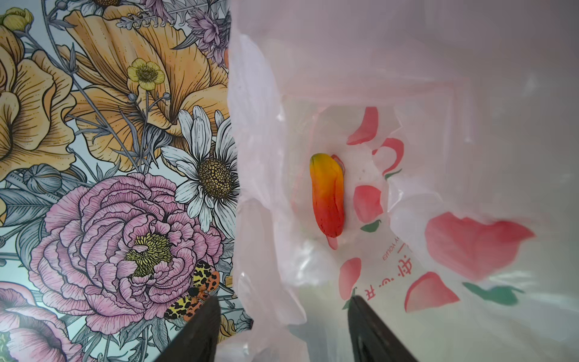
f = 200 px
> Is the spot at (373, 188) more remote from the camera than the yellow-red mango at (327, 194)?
no
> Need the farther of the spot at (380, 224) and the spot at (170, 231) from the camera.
The spot at (170, 231) is further.
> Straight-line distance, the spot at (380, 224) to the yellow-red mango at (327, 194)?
About 8.2 cm.
